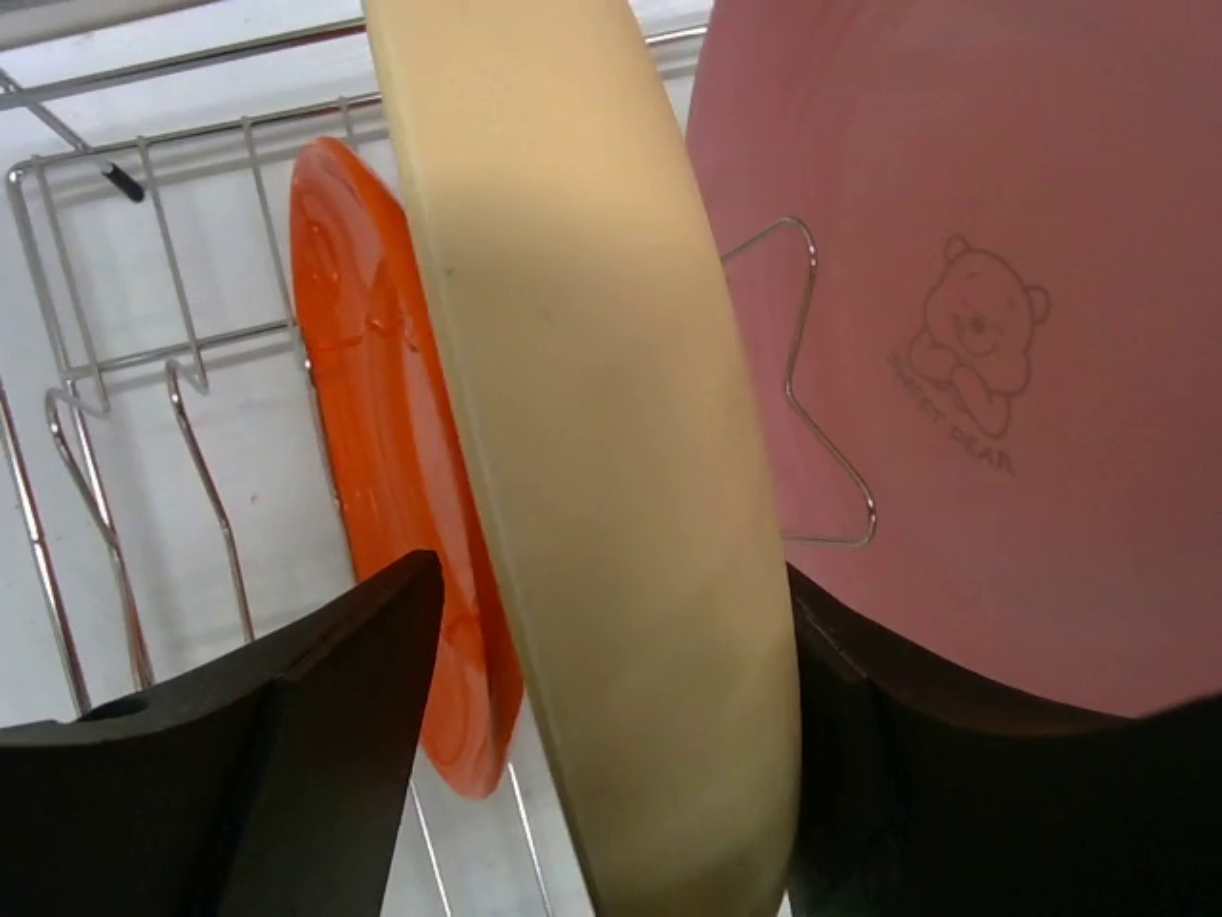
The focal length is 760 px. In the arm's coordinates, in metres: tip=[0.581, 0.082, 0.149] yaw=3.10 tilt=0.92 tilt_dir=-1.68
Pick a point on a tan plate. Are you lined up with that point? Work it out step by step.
Tan plate: pixel (575, 383)
Where the gripper would land if lowered straight down: (588, 561)
Error right in the image: about -0.004 m
Error up in the image: about 0.024 m
Image right, in the arm's axes = (cos(yaw), sin(yaw)) = (cos(3.10), sin(3.10)) = (-0.999, 0.042)
Image up, in the arm's axes = (-sin(yaw), cos(yaw)) = (-0.042, -0.999)
Move = error right * image right + error up * image up = -0.004 * (-0.999, 0.042) + 0.024 * (-0.042, -0.999) = (0.003, -0.024) m
Target = tip + move = (0.581, 0.082) + (0.003, -0.024) = (0.584, 0.058) m
Distance to move = sqrt(0.003^2 + (-0.024)^2) = 0.024 m
Lined up (within 0.02 m)? 0.024 >= 0.02, so no
